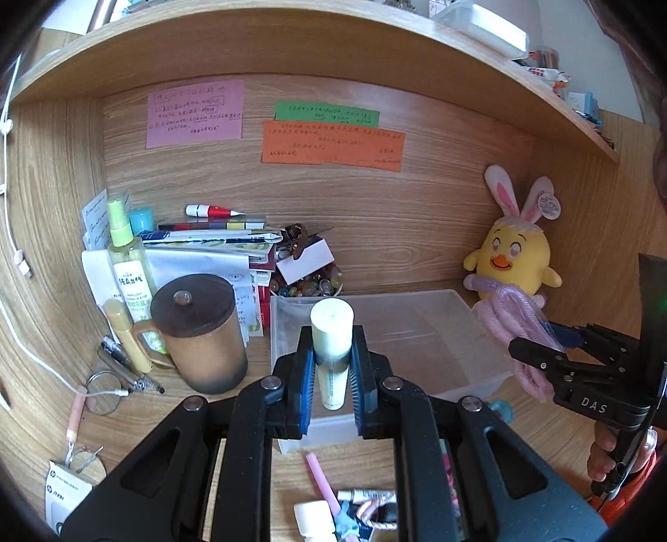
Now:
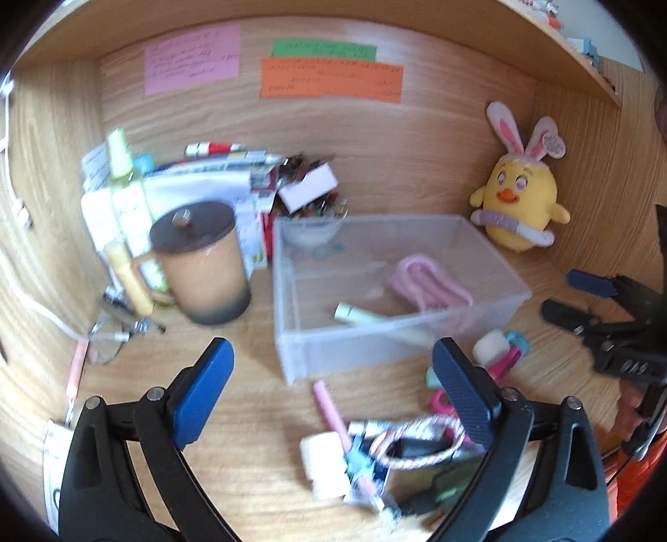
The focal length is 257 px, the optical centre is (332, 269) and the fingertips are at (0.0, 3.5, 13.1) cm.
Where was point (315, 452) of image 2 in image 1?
[307, 515]
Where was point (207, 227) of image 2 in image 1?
[207, 309]
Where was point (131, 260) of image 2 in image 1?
[131, 325]
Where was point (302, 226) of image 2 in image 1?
[298, 302]
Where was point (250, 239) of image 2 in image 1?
[247, 310]
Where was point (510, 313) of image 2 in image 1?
[494, 389]
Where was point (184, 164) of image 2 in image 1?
[184, 230]
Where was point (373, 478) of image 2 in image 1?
[359, 537]
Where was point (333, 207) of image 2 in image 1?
[329, 279]
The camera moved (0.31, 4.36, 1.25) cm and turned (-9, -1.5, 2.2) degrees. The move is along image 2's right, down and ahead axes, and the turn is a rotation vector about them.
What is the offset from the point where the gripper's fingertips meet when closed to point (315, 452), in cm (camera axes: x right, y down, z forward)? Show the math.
In image 1: (307, 515)
Lens distortion: too large to triangulate
Estimated depth ≈ 14.7 cm
Right of the camera ≈ -1.2 cm
Down from the camera ≈ 12.8 cm
Offset = (right, down, depth) - fingertips = (-1.2, 12.8, 14.7) - (0.0, 3.5, 13.1) = (-1.2, 9.3, 1.6) cm
Between the fingers? no
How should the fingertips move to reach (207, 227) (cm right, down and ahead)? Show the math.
In image 1: (207, 309)
Lens distortion: too large to triangulate
Estimated depth ≈ 20.1 cm
Right of the camera ≈ -10.8 cm
Down from the camera ≈ -3.7 cm
Offset = (right, down, depth) - fingertips = (-10.8, -3.7, 20.1) - (0.0, 3.5, 13.1) = (-10.8, -7.2, 7.0) cm
Between the fingers? no
